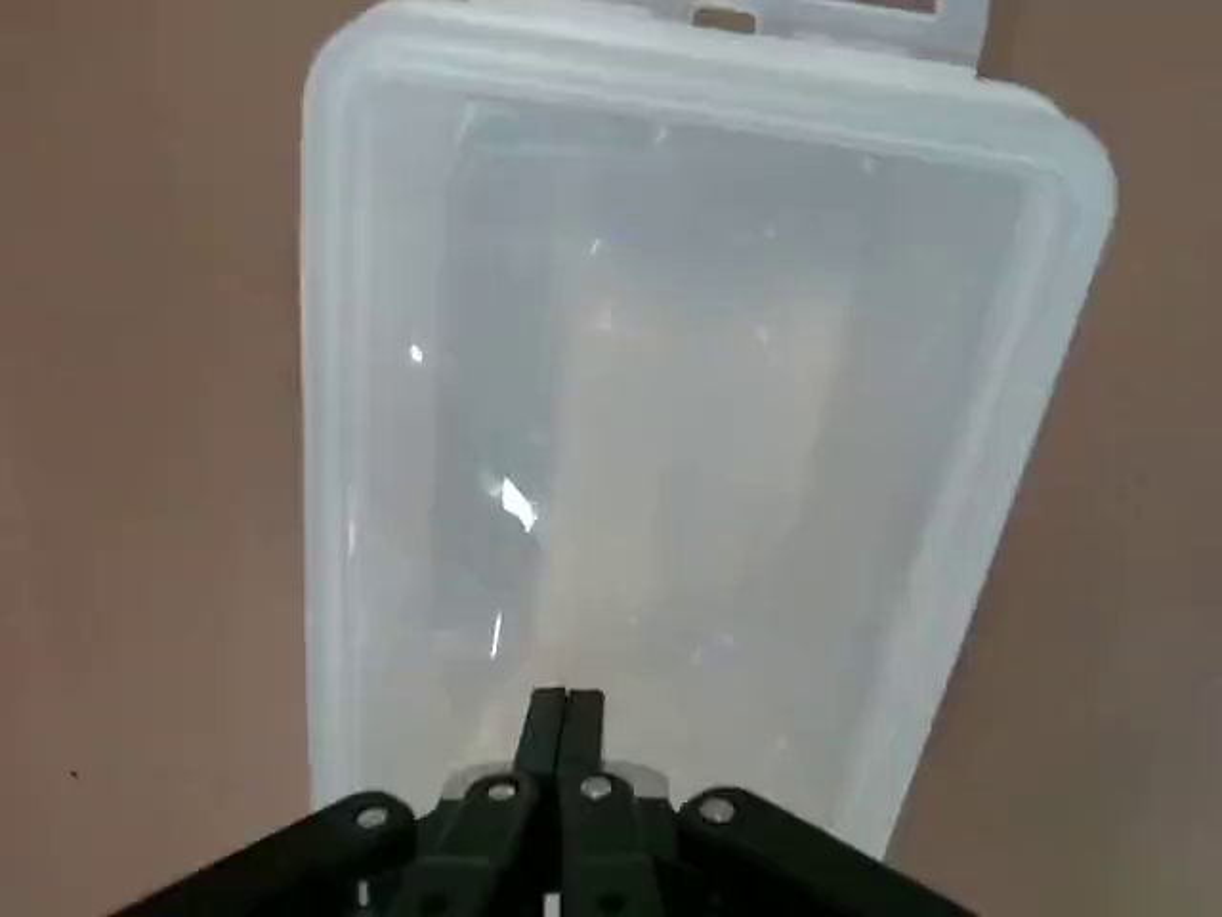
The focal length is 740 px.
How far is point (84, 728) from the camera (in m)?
0.35
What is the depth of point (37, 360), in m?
0.28
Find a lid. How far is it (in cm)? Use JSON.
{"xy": [669, 421], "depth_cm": 26.3}
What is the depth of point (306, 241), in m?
0.22
